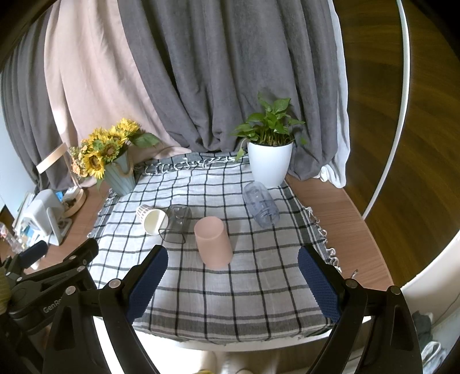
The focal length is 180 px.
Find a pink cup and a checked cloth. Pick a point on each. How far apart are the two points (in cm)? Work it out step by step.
Pink cup: at (213, 242), depth ≈ 31.1 cm
Checked cloth: at (230, 288), depth ≈ 32.6 cm
Gap across the image ≈ 10.9 cm
Depth gap = 32.6 − 31.1 = 1.5 cm
Total distance = √(gap across the image² + depth gap²) = √(10.9² + 1.5²) = 11.0 cm
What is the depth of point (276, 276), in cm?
33.5
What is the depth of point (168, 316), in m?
0.279
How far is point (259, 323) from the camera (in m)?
0.261
